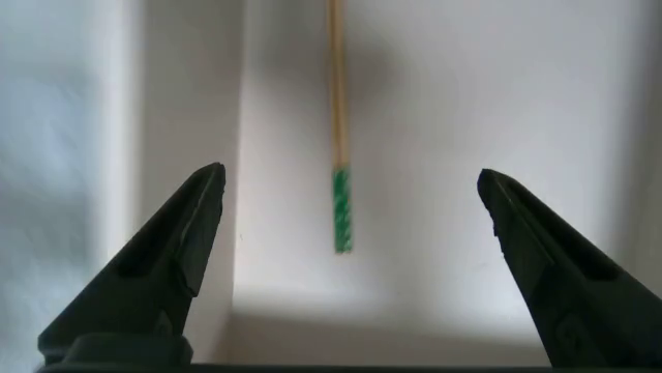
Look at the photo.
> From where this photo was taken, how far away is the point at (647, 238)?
Around 24.4 cm.
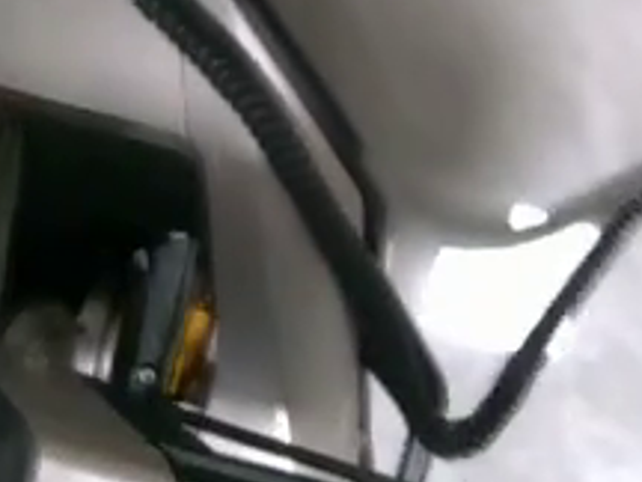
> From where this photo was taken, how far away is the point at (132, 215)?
Around 52.2 cm.
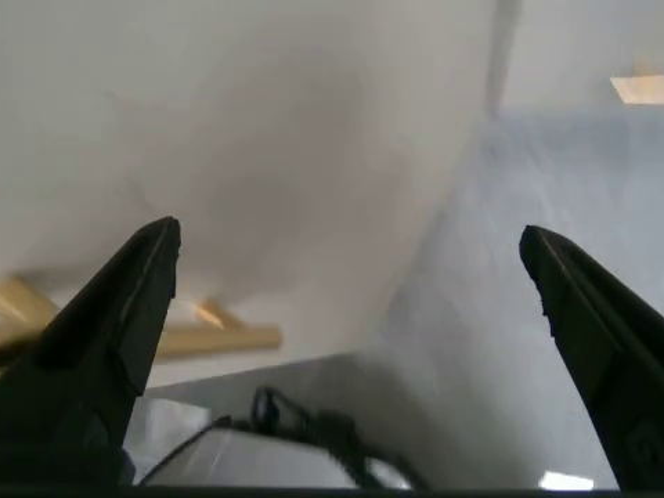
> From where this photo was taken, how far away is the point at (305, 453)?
Around 51.4 cm.
